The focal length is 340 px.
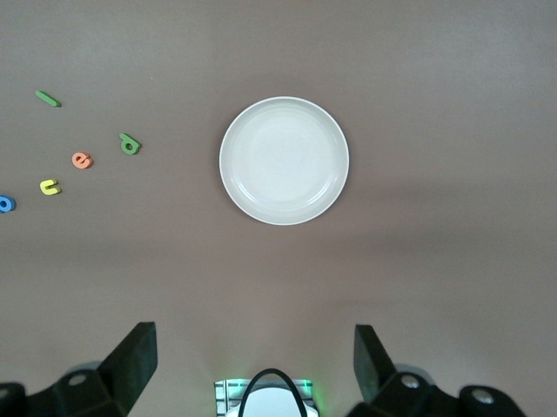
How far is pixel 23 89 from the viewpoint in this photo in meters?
0.499

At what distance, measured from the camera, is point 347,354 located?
651 millimetres

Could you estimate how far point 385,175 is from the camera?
1.792 feet

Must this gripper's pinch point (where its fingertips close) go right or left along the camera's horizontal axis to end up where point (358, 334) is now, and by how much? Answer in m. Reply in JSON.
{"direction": "right", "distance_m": 0.043}

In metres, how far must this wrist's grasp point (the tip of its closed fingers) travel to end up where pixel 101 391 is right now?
0.075

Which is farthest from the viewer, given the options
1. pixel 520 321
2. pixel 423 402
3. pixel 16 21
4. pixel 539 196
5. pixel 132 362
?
pixel 520 321

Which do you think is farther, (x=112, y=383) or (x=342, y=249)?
(x=342, y=249)

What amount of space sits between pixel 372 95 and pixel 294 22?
0.156 m

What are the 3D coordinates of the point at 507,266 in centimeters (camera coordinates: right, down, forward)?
(40.7, 10.1, 59.8)

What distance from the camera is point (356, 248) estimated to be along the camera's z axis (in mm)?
584

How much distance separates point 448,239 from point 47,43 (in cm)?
69.8

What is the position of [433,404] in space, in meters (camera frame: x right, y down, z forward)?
(0.045, 0.057, 0.098)

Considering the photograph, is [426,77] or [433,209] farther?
[433,209]

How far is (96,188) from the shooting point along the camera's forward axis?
0.546m

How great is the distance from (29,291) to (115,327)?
0.163 meters

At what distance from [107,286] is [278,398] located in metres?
0.385

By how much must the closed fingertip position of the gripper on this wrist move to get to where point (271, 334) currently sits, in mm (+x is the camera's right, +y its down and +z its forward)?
(-7, 177, 471)

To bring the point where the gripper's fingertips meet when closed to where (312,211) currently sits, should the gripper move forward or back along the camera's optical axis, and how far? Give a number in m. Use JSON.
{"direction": "forward", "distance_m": 0.383}

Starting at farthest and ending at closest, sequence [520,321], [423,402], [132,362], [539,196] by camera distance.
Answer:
1. [520,321]
2. [539,196]
3. [132,362]
4. [423,402]

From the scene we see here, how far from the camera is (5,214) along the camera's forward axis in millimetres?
555

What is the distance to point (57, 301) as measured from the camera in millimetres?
606

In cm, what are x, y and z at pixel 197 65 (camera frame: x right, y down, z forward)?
(-12.3, -21.3, 49.4)

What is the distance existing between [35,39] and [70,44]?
0.158ft

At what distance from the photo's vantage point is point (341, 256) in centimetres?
58.8

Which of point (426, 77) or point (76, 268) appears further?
point (76, 268)

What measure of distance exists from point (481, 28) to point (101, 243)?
686mm

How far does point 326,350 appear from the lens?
64.7cm
